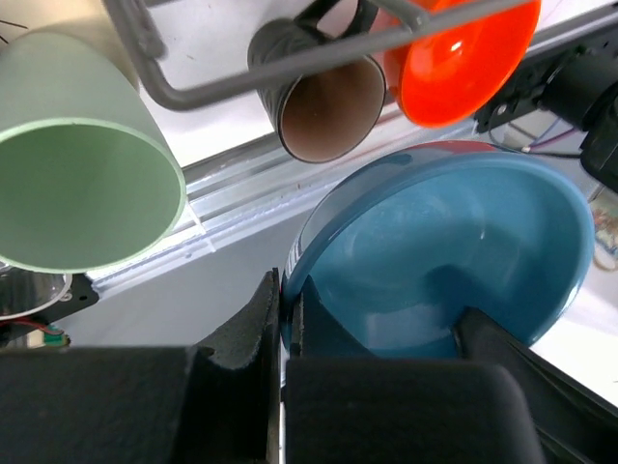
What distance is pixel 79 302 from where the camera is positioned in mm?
333

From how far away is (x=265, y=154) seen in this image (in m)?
0.31

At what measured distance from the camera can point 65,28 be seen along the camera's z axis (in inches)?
7.49

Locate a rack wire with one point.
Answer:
(290,63)

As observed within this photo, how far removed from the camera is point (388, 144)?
1.219ft

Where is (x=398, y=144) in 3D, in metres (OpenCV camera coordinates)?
(0.091, -0.090, 0.378)

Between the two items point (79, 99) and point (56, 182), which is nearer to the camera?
point (79, 99)

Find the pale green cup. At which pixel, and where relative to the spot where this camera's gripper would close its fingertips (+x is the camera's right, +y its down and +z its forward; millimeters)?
(77, 184), offset (-113, -44, 44)

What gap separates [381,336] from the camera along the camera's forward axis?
0.18 metres

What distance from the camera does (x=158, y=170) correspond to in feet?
0.58

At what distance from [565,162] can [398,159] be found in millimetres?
573

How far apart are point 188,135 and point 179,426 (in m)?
0.27

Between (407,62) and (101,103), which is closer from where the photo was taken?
(101,103)

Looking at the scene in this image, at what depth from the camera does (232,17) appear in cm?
22.8

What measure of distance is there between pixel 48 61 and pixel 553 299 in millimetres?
231

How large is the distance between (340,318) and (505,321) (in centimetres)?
7.4

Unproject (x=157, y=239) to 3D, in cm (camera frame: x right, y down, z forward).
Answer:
(-7.0, 0.2, 17.7)

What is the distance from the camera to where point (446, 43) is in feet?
0.92

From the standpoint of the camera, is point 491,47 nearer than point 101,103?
No
